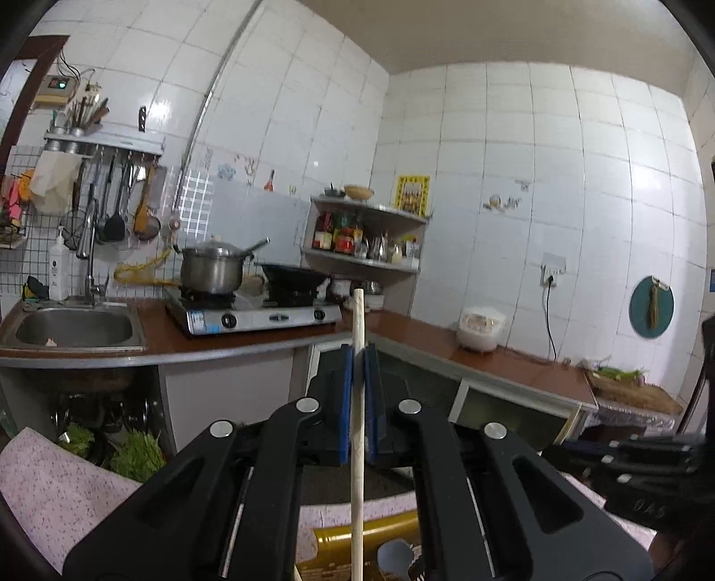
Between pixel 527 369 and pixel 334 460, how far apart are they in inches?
51.54

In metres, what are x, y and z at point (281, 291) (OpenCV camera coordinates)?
(-0.335, 0.029, 1.190)

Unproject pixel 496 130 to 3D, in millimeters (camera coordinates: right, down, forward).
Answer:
(911, -1007, 1431)

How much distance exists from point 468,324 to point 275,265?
0.927 meters

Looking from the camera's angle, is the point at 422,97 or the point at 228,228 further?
the point at 422,97

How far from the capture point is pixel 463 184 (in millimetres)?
1591

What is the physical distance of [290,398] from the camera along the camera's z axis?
3.679 feet

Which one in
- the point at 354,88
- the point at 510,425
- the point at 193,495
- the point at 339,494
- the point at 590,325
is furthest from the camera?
the point at 354,88

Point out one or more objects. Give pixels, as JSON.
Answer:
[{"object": "yellow tray", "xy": [334, 549]}]

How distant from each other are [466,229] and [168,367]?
1651 millimetres

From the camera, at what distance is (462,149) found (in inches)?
62.49

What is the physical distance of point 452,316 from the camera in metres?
1.629

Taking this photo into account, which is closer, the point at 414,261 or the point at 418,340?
the point at 418,340

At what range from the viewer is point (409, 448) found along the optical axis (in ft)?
0.211

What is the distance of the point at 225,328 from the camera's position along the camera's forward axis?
0.813 metres

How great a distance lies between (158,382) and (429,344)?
111.8cm

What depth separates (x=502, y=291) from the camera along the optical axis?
1.441 m

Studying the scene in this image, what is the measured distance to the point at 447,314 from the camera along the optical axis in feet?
5.399
